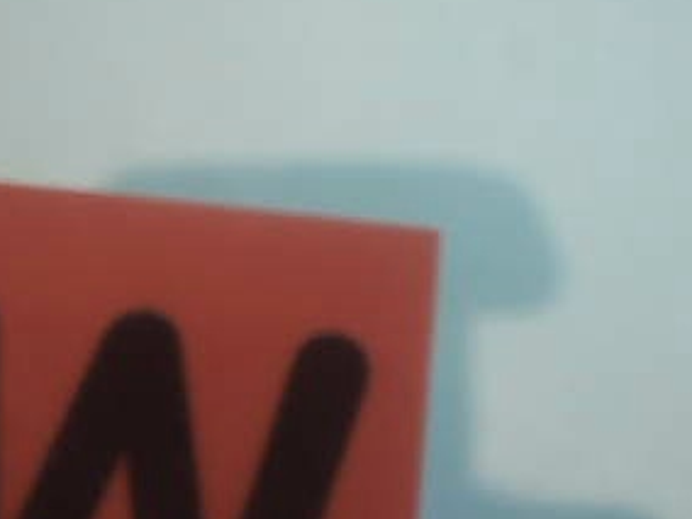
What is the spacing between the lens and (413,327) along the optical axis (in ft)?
0.311

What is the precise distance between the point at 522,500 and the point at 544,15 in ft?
0.284

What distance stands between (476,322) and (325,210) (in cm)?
3.3

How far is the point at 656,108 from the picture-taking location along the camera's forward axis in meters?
0.205

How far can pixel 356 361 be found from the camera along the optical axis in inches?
3.71

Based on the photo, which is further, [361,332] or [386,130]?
[386,130]

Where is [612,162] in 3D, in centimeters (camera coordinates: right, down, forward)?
(4.7, -1.8, 20.3)

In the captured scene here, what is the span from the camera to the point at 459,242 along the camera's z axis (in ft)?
0.658

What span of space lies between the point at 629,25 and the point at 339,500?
0.463 ft

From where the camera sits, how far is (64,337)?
9.4 cm

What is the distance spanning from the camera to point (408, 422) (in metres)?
0.093

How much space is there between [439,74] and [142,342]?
0.125m

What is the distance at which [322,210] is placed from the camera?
202 millimetres

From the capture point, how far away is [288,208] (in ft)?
0.664

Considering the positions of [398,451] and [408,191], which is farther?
[408,191]

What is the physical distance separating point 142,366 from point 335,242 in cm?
2.0

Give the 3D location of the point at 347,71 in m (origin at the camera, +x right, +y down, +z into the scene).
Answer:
(0.000, -0.035, 0.207)

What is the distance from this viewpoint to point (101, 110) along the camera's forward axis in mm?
206

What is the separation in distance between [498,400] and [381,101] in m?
0.057

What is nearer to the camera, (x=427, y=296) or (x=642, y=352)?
(x=427, y=296)

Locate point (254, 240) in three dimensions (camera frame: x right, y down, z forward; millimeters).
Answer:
(-8, -2, 96)
